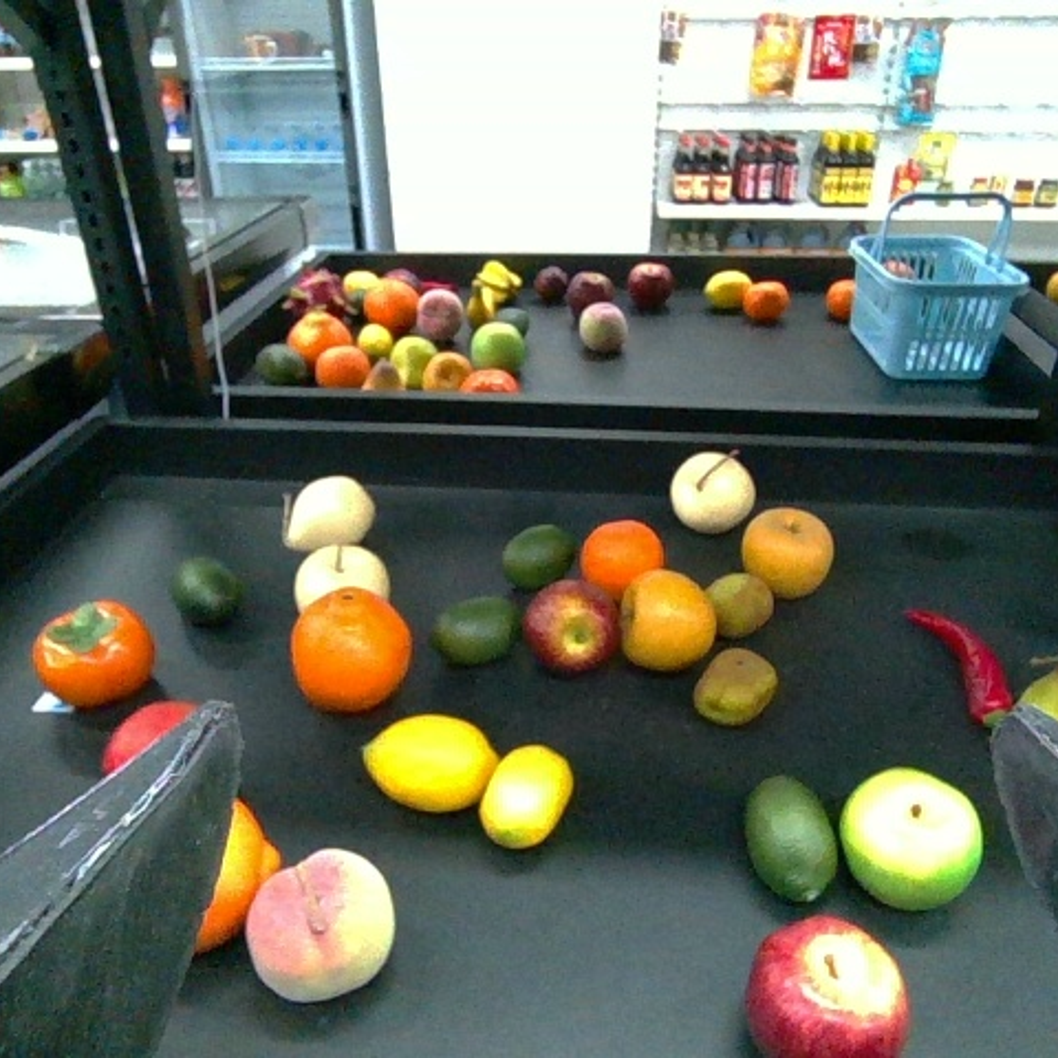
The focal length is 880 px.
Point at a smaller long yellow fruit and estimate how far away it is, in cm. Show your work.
Position in the image: (527, 796)
Edges: (501, 847), (550, 751)
Span in pixels = √((550 − 501)² + (847 − 751)²) = 108 px
True span ≈ 7.4 cm
Distance = focal length × true span ÷ span in pixels = 880 × 7.4 ÷ 108 = 60.3 cm
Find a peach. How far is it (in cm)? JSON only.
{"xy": [320, 922], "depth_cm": 49.3}
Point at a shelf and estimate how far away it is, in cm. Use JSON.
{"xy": [649, 893], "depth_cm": 57.5}
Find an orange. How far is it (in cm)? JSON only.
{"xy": [351, 649], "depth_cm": 68.8}
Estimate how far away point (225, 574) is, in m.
0.82
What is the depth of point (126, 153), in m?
0.93
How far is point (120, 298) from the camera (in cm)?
100.4
